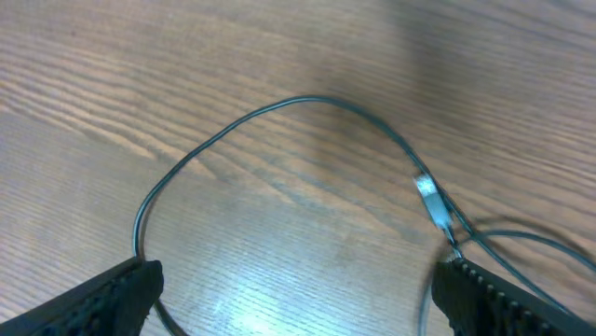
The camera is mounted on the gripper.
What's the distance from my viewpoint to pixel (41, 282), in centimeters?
It's about 27.0 centimeters away.

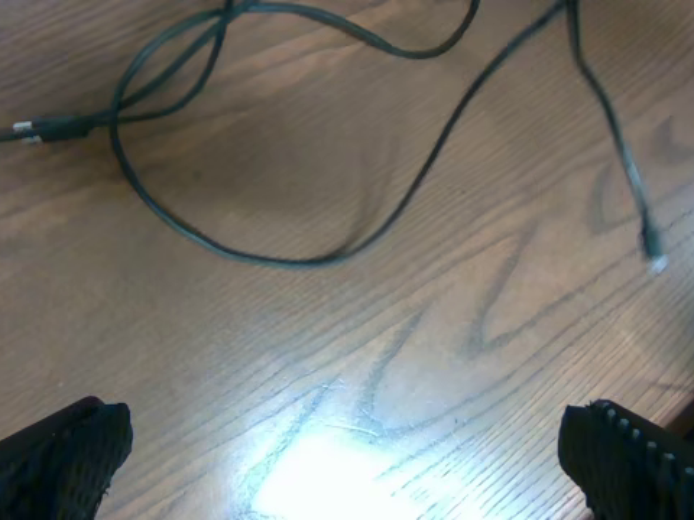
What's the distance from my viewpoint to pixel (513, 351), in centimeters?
It's about 34.2 centimeters away.

